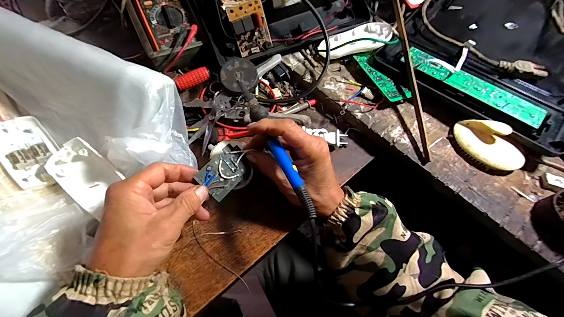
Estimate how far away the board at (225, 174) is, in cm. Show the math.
Edges: (239, 142), (199, 184)
Real size parallel to the image plane: about 6.9 cm
Apparent size = sqrt((239 - 199)^2 + (184 - 142)^2) = 58 px
Focal length: about 260 px
Distance from the camera = focal length * real size / apparent size = 260 * 6.9 / 58 = 30.9 cm
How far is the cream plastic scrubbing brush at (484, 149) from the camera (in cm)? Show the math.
Edges: (454, 125), (524, 165)
Real size parallel to the image plane: about 11.1 cm
Apparent size = sqrt((524 - 454)^2 + (165 - 125)^2) = 81 px
Distance from the camera = focal length * real size / apparent size = 260 * 11.1 / 81 = 35.6 cm
